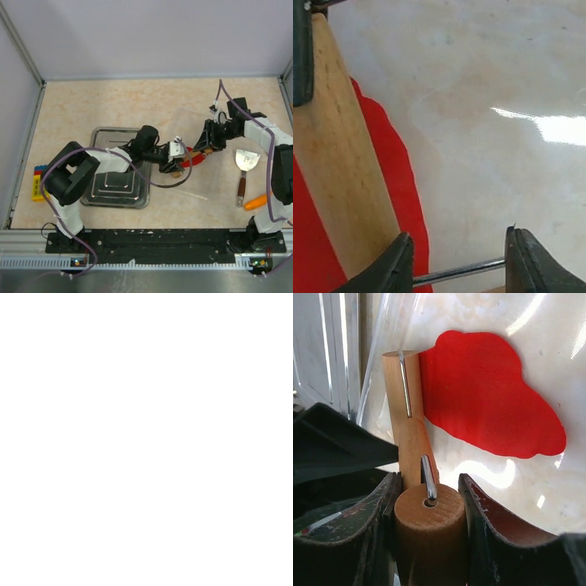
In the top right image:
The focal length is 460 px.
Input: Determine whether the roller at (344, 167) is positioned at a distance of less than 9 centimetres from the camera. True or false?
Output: false
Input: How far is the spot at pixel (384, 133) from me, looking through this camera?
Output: I'd say 22.0 centimetres.
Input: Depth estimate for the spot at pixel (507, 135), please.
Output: The camera is 21.6 centimetres from the spot at pixel (507, 135).
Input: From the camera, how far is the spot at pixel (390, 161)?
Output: Its depth is about 21.4 centimetres.
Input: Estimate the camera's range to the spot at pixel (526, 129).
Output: I'd say 21.5 centimetres.
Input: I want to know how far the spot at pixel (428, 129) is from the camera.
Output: 22.1 centimetres from the camera.
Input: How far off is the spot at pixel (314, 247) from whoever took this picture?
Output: 20.4 centimetres.
